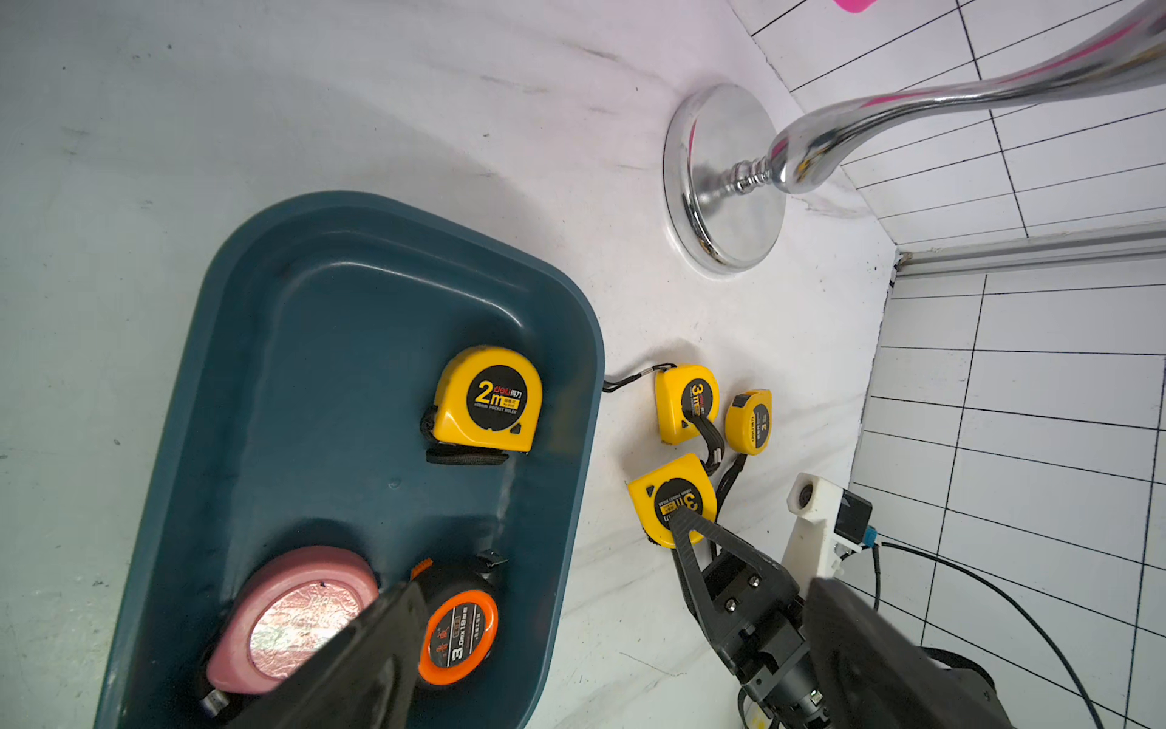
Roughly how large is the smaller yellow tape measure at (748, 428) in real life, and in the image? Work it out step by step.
Real size ≈ 5.5 cm
Edge pixels: (748, 392), (748, 454)
Size in the image = 454 − 392 = 62 px
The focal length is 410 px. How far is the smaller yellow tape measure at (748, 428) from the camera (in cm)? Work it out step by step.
Depth = focal length × real size ÷ size in the image = 410 × 5.5 ÷ 62 = 36.4 cm
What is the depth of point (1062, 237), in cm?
52.8
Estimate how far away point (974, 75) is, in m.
0.38
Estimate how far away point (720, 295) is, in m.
0.39
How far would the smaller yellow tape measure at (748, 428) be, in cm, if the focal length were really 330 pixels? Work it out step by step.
Depth = focal length × real size ÷ size in the image = 330 × 5.5 ÷ 62 = 29.3 cm
